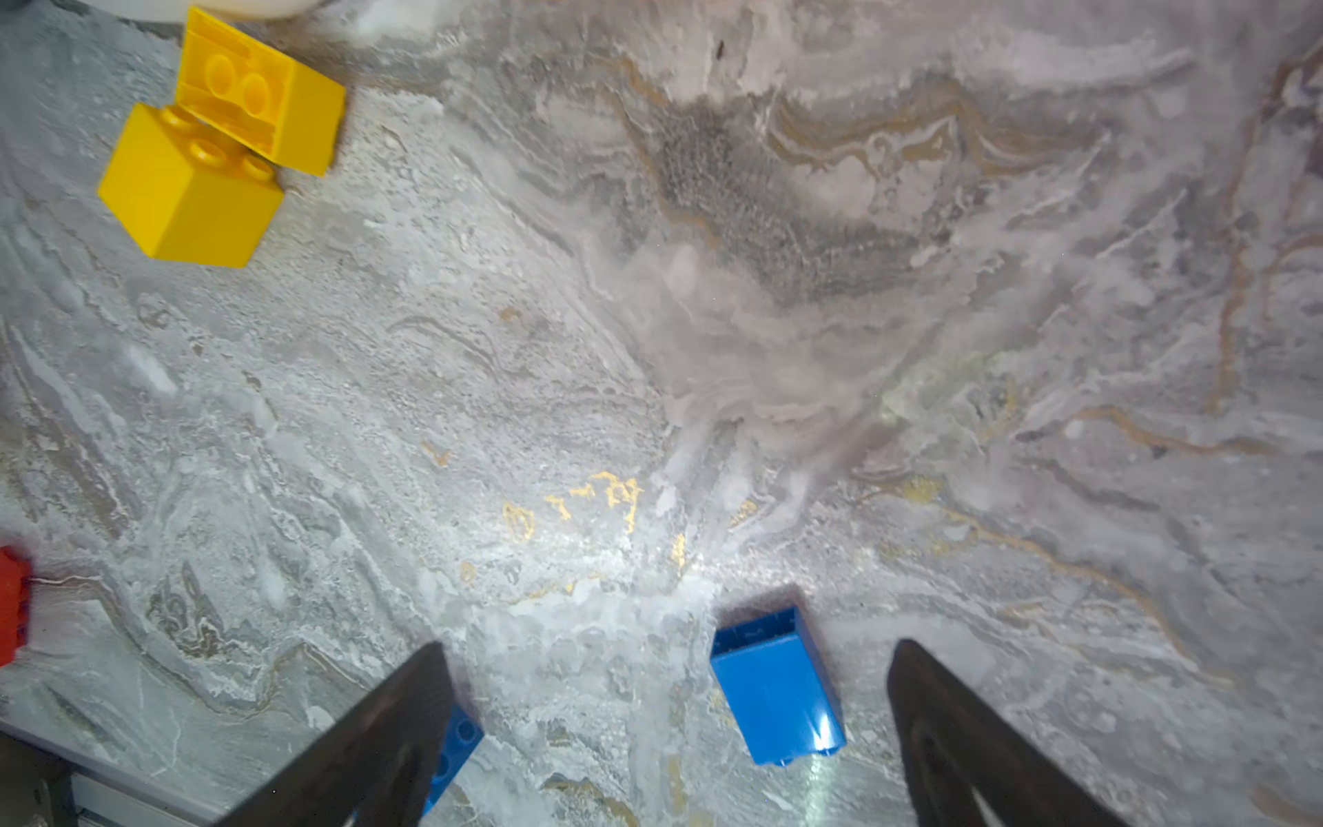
(1) Jaw opening for the blue brick at pixel x=777, y=688? Round it.
Solution: 3 centimetres
